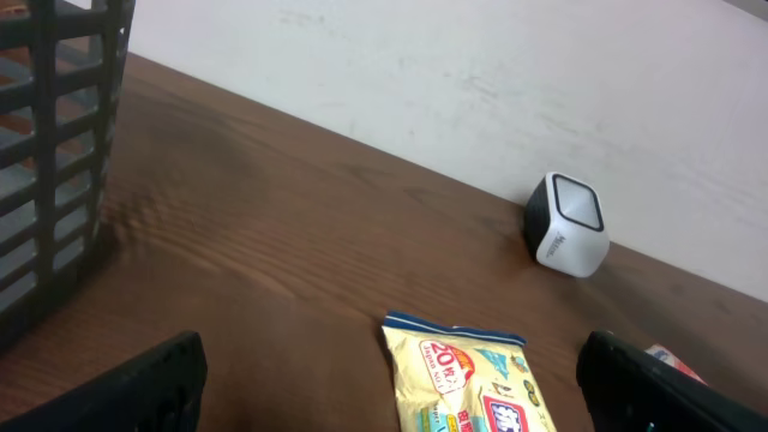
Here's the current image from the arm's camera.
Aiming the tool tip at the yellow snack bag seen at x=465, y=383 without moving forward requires 0.05 meters right and 0.14 meters down.
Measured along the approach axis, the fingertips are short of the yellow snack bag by 0.11 meters.
